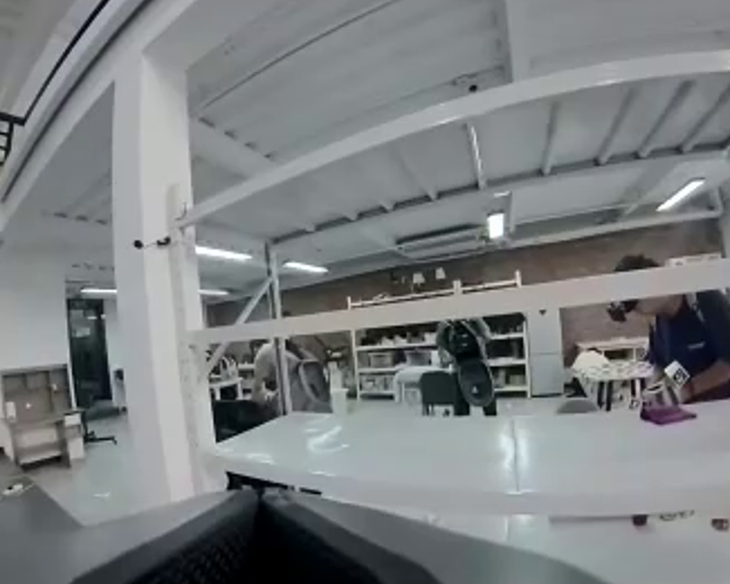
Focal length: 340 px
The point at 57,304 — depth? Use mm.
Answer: 3176 millimetres
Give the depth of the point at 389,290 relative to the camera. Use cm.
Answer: 532.2 centimetres
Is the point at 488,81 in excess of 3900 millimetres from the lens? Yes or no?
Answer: no
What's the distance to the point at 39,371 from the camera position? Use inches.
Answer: 109.6 inches
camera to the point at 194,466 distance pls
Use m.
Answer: 0.996 metres
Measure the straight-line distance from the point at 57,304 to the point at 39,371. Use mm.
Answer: 930 millimetres
